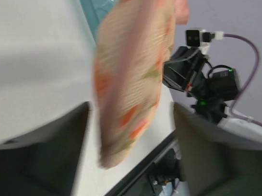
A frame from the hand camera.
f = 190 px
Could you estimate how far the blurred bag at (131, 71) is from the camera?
~10.6 cm
